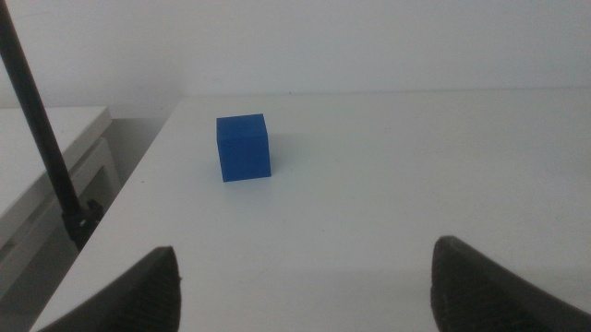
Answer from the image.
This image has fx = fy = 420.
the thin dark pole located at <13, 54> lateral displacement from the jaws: 27.3 centimetres left
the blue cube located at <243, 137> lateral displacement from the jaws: 5.6 centimetres left
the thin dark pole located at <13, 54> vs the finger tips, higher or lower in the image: Higher
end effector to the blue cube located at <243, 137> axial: 30.4 centimetres
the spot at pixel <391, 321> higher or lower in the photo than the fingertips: Lower
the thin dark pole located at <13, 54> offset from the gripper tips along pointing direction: 31.2 centimetres
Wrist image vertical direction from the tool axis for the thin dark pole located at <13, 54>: Up
